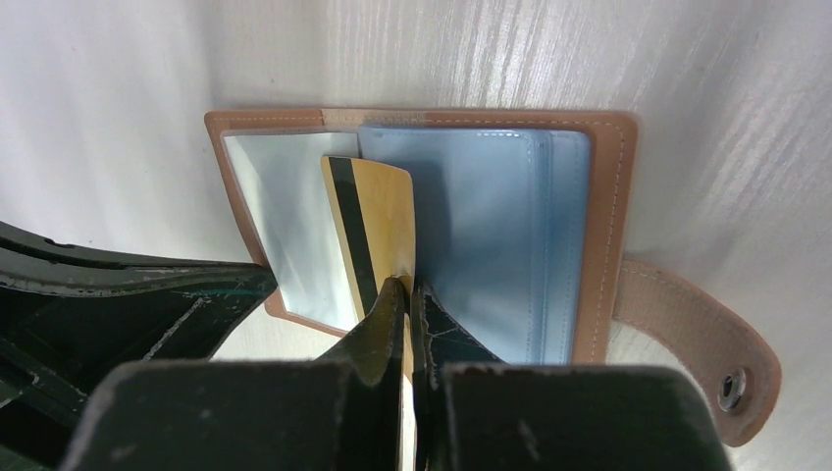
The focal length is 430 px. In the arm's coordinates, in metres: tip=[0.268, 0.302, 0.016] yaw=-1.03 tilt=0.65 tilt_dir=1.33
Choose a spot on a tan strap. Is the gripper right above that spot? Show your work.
Tan strap: pixel (717, 345)
Where the gripper would land: (424, 269)
Gap right in the picture ≈ 0.091 m
Gap up in the picture ≈ 0.006 m (as if seen from straight overhead; perspective puts the point's pixel below the landing spot)
Picture right, in the arm's axes = (cos(yaw), sin(yaw)) = (cos(-1.03), sin(-1.03)) = (0.515, -0.857)
Picture up, in the arm's axes = (-sin(yaw), cos(yaw)) = (0.857, 0.515)
Move = gap right · picture right + gap up · picture up = 0.091 · (0.515, -0.857) + 0.006 · (0.857, 0.515) = (0.052, -0.075) m
Goal = tip + move = (0.268, 0.302) + (0.052, -0.075) = (0.320, 0.227) m
Length of the move = √(0.052² + (-0.075)²) = 0.091 m
Lined up (within 0.02 m)? 0.091 ≥ 0.02, so no
